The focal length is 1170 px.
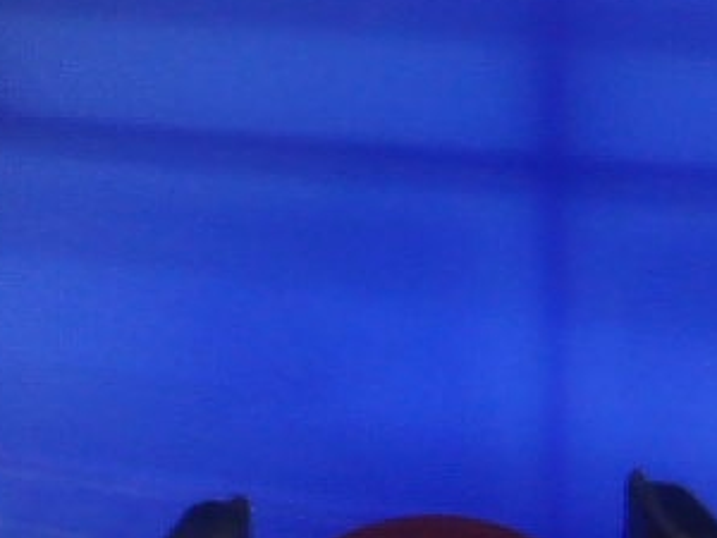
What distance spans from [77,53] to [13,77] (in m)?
0.01

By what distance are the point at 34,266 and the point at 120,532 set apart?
93mm

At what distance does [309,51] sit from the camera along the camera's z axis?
131 mm

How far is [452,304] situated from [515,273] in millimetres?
14

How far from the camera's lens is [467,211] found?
14.9 cm

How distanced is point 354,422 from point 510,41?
10.3 centimetres

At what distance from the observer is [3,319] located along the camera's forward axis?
8.09 inches

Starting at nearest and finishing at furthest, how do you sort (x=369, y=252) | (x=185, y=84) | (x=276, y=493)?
(x=185, y=84), (x=369, y=252), (x=276, y=493)

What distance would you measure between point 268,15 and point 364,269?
0.05m

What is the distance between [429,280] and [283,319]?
0.096 ft

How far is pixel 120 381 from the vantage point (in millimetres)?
218

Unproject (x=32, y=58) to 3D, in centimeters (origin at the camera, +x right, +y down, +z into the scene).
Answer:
(-3.9, -2.5, 14.3)

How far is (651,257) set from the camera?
14.9cm

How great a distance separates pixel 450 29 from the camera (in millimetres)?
124

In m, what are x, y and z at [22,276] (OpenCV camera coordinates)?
(-0.053, 0.001, 0.191)

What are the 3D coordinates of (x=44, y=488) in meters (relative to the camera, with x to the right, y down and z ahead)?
(-0.070, 0.049, 0.267)

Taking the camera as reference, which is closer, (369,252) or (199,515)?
(199,515)

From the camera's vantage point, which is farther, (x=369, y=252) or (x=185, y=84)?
(x=369, y=252)

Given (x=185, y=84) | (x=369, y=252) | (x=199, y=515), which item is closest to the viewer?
(x=199, y=515)

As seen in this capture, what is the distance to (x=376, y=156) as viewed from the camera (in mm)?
144

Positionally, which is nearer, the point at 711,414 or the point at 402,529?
the point at 402,529

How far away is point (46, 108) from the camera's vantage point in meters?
0.15

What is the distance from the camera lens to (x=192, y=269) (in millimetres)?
177
